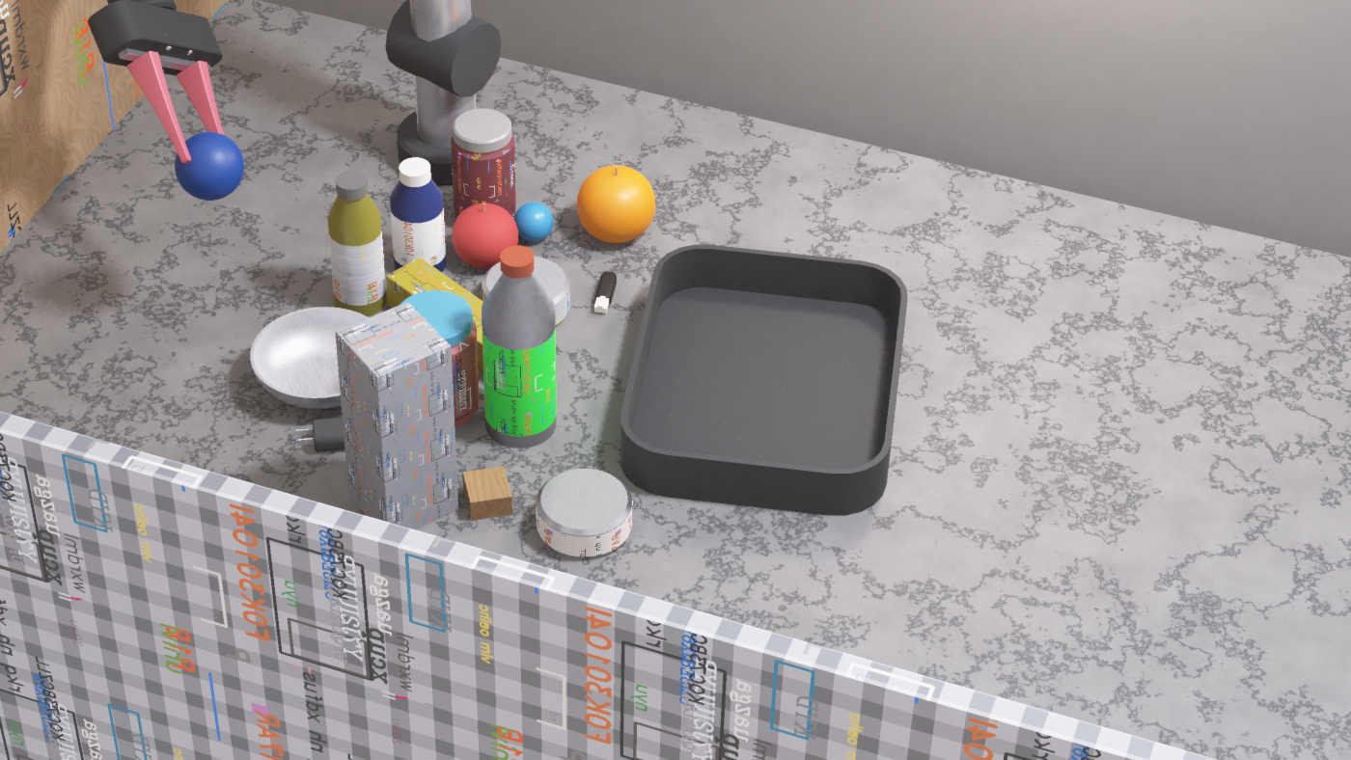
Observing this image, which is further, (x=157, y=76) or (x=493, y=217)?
(x=493, y=217)

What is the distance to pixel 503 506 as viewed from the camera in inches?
91.28

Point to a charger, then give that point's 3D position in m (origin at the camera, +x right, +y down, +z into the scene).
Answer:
[324,435], at (-0.320, 0.051, 2.371)

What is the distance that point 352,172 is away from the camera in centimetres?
245.5

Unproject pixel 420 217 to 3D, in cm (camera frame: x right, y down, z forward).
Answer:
(-24.7, -15.7, 251.8)

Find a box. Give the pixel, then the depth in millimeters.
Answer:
(398, 418), 2214 millimeters

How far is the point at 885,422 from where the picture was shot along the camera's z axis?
242.6 cm

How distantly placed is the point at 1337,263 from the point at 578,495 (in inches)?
33.45

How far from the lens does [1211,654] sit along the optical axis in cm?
222.2

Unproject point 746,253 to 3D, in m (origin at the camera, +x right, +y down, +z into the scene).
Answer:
(0.069, -0.124, 2.532)

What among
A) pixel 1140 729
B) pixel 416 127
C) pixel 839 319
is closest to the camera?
pixel 1140 729

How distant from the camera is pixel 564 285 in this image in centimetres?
251.5

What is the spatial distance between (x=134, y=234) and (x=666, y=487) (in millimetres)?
647

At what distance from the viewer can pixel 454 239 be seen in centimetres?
256.1

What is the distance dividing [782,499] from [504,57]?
820 mm

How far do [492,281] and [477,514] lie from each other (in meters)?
0.294

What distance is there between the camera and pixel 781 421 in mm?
2423

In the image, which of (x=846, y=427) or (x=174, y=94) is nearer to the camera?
(x=846, y=427)

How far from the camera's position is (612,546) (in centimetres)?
228.7
